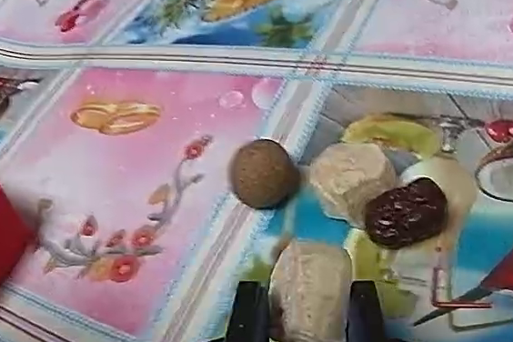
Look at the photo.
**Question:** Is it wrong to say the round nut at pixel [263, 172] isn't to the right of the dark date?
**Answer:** No

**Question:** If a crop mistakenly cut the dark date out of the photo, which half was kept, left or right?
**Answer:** Left

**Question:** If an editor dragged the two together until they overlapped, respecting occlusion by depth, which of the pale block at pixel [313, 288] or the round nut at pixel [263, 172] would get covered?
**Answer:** The round nut

